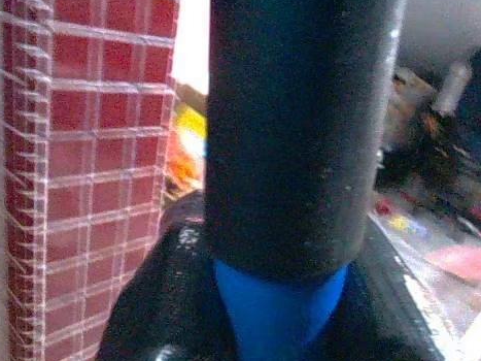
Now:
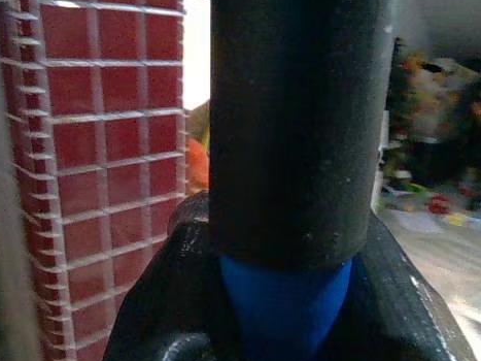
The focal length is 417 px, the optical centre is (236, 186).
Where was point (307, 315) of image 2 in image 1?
on the gripper
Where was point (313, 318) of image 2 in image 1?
on the gripper
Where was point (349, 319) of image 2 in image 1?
on the gripper
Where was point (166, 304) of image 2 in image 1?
on the gripper
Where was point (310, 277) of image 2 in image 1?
on the gripper
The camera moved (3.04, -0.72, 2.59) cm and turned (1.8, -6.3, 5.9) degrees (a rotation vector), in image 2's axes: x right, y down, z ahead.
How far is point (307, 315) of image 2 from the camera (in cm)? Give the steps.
Same point in image 1: it moves with the camera, so can't triangulate
Depth ≈ 6.0 cm
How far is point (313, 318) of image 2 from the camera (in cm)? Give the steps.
Same point in image 1: it moves with the camera, so can't triangulate
Depth ≈ 6.0 cm
